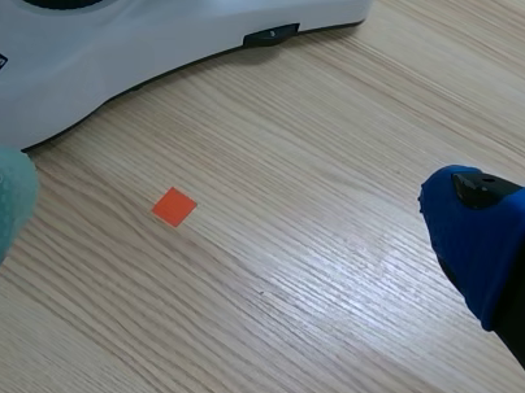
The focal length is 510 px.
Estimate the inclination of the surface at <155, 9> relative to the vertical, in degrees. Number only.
46
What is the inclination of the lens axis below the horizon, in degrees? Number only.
63
